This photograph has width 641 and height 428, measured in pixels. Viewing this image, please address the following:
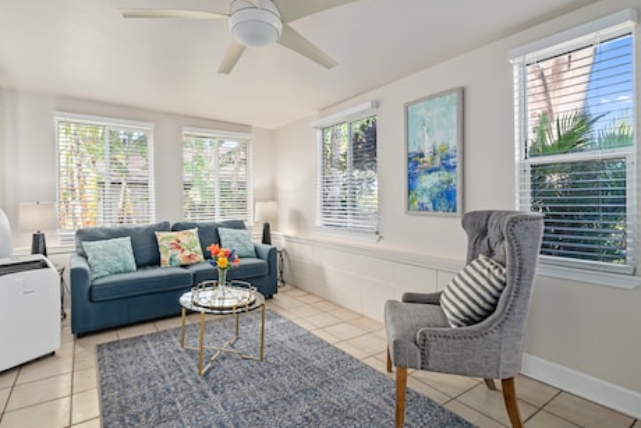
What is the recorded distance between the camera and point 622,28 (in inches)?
83.4

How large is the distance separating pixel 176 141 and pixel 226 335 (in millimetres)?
2753

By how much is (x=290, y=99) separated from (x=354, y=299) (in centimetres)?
239

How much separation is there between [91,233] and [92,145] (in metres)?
1.14

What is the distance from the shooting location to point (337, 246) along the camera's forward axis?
13.7ft

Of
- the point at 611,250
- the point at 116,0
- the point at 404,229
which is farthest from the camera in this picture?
the point at 404,229

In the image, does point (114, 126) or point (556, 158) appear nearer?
point (556, 158)

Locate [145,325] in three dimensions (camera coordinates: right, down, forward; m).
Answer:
(-1.74, 1.08, 3.43)

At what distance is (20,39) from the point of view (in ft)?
7.71

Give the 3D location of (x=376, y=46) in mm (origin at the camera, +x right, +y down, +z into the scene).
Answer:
(435, -1333, 2683)

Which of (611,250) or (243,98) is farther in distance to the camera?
(243,98)

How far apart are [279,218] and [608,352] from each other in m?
4.10

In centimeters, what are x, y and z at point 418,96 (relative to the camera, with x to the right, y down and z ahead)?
(92, -113, 331)

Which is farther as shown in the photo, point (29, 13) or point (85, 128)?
point (85, 128)

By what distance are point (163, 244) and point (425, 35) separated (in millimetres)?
3367

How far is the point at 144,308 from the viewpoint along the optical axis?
11.2ft

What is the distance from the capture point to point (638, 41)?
207 centimetres

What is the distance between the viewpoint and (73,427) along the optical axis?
76.2 inches

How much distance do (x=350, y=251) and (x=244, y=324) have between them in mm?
1360

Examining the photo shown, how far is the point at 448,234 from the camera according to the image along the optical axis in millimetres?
3150

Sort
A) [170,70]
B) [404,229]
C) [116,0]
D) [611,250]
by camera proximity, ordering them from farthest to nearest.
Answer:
1. [404,229]
2. [170,70]
3. [611,250]
4. [116,0]

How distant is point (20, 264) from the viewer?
8.47 feet

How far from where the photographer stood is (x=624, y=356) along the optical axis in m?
2.24
